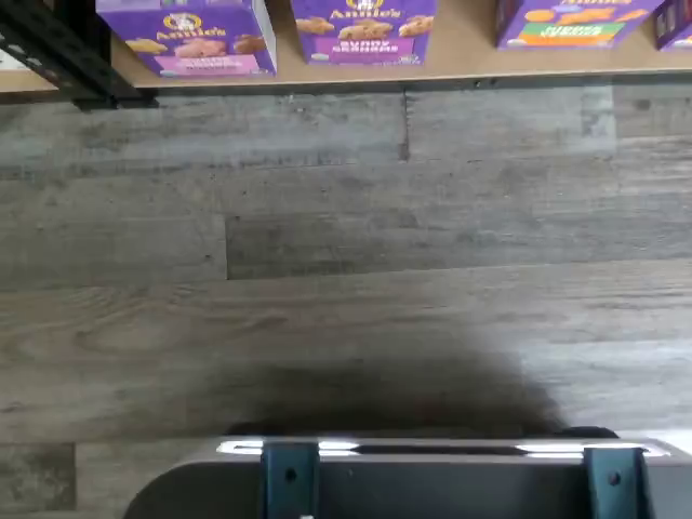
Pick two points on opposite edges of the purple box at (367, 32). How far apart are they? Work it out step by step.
Real size ~ 13.5 cm
Endpoints: (298, 32), (428, 32)
Apparent size = 428 - 298 = 130 px
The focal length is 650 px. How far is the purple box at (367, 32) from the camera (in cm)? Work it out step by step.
Depth = focal length * real size / apparent size = 650 * 13.5 / 130 = 67.5 cm
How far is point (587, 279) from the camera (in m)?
0.825
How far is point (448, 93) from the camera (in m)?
0.844
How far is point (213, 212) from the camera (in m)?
0.841
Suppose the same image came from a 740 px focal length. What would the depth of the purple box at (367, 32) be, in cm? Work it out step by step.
Depth = focal length * real size / apparent size = 740 * 13.5 / 130 = 76.8 cm
